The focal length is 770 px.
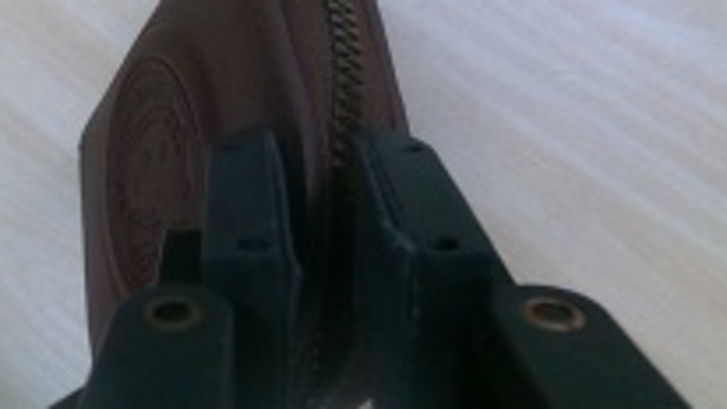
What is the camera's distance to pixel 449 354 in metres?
0.081

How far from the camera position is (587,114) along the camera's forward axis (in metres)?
0.209

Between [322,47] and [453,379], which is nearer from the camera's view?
[453,379]

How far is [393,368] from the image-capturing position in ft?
0.277

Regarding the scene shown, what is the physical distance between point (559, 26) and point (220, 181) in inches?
5.40

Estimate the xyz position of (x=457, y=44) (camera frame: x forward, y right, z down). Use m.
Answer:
(0.204, 0.024, -0.042)

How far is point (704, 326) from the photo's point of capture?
0.220m

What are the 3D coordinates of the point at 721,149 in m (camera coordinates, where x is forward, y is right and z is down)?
(0.211, 0.090, -0.015)

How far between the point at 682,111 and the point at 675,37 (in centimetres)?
1.9

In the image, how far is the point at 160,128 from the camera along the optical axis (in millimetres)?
160

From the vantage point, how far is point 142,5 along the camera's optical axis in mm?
201

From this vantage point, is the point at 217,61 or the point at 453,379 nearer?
the point at 453,379

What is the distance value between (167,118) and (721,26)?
0.462 feet

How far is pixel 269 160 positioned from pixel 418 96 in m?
0.113

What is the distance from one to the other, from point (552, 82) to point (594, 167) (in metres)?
0.025

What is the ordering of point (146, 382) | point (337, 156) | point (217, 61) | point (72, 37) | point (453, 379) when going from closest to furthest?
point (146, 382)
point (453, 379)
point (337, 156)
point (217, 61)
point (72, 37)

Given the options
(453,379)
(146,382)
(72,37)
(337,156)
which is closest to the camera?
(146,382)

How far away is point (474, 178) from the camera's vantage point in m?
0.212

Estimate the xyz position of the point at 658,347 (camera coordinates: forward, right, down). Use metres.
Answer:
(0.221, 0.077, 0.037)

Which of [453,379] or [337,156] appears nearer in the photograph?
[453,379]

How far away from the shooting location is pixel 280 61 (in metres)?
0.123

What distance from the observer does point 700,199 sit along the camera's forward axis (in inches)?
8.40

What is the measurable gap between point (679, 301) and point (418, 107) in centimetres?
8.5
